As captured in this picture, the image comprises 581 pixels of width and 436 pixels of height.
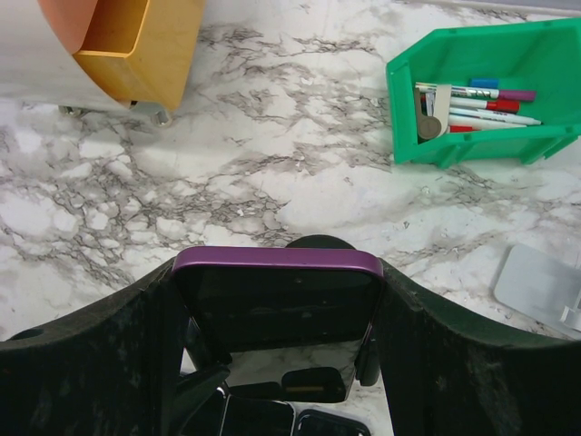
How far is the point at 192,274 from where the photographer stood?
11.4cm

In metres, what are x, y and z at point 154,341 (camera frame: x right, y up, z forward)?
(-0.041, -0.036, 0.105)

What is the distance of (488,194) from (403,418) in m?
0.35

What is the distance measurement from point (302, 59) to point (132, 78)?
23.1cm

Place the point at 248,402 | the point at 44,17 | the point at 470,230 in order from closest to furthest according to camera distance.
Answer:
1. the point at 44,17
2. the point at 248,402
3. the point at 470,230

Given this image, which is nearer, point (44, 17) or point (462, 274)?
point (44, 17)

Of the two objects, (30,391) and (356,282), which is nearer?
(30,391)

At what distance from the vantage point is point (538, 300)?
1.176 feet

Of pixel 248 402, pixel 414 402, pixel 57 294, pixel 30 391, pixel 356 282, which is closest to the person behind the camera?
pixel 30 391

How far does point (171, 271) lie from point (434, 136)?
332 millimetres

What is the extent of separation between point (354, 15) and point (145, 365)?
0.48m

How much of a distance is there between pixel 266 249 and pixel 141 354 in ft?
0.15

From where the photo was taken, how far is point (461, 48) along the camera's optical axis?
36.4cm

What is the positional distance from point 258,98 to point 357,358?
1.168 ft

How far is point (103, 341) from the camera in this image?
78 mm

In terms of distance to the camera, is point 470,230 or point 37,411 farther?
point 470,230

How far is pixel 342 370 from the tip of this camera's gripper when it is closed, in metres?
0.06

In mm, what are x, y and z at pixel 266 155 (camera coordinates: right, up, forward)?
(-32, 76, 420)

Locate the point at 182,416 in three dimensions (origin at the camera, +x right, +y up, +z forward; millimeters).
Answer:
(-51, -90, 162)

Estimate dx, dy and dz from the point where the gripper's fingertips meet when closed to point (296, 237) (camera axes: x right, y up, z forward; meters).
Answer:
(0.009, 0.001, 0.249)

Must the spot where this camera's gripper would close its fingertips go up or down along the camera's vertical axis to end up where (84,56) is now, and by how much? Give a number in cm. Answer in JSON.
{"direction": "up", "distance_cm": 14.3}

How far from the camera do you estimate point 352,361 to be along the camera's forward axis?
161 millimetres

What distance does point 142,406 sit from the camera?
0.318 ft

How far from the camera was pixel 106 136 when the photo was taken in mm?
445

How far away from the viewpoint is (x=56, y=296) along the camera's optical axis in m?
0.41

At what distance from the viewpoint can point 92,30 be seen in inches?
11.49

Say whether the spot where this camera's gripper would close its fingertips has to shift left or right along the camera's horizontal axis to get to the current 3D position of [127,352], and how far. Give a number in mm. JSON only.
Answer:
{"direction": "left", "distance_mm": 36}
